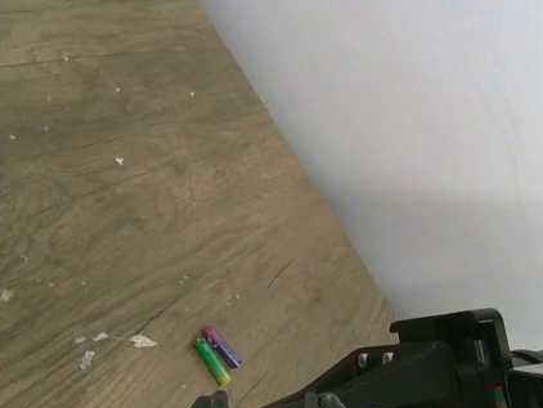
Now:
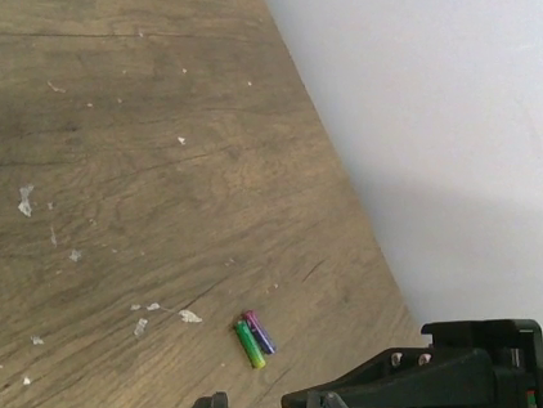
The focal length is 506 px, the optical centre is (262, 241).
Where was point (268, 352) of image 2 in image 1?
[233, 366]
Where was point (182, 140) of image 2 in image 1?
[120, 161]
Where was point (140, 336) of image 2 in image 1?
[88, 369]
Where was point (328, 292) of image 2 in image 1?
[297, 296]
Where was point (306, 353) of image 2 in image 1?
[277, 361]
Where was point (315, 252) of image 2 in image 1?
[279, 257]
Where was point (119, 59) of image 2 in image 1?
[42, 87]
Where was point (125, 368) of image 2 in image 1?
[72, 406]
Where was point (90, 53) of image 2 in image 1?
[9, 84]
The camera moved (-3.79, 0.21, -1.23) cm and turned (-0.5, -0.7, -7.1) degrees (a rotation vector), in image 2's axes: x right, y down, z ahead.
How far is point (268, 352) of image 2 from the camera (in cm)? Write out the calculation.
Same point in image 1: (233, 366)
Lens distortion: small
Corrected for the turn = (233, 366) rotated by (0.5, 0.7, 7.1) degrees = (224, 357)
Shift in x = 224 - 268 = -44 px
Pixels from centre = 224 - 262 = -38 px
Depth = (focal length * move right - pixels from centre * move ahead) / shift = (506 * (-3.79) - (-38) * (-1.23)) / (-44) = (-1917.74 - 46.74) / (-44) = -1964.48 / (-44) = 44.6 cm
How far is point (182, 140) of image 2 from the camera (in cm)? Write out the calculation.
Same point in image 1: (120, 161)
Lens distortion: small
Corrected for the turn = (120, 161) rotated by (0.5, 0.7, 7.1) degrees = (138, 140)
Shift in x = 138 - 182 = -44 px
Pixels from centre = 138 - 262 = -124 px
Depth = (focal length * move right - pixels from centre * move ahead) / shift = (506 * (-3.79) - (-124) * (-1.23)) / (-44) = (-1917.74 - 152.52) / (-44) = -2070.26 / (-44) = 47.1 cm
